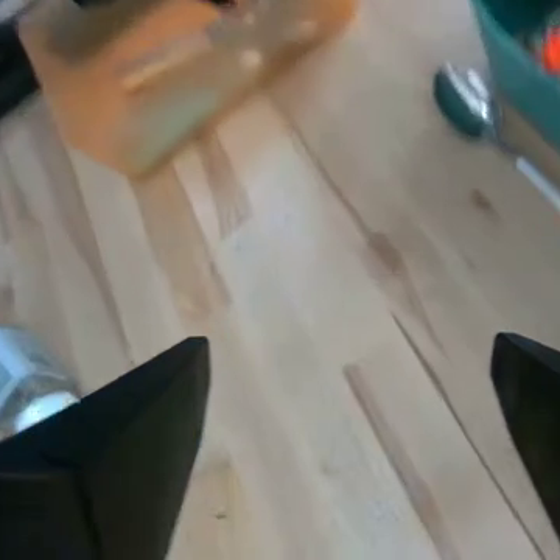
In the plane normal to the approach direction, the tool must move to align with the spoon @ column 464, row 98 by 8.2 cm to the right and 4.9 cm up.
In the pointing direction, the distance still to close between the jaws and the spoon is 23.9 cm.
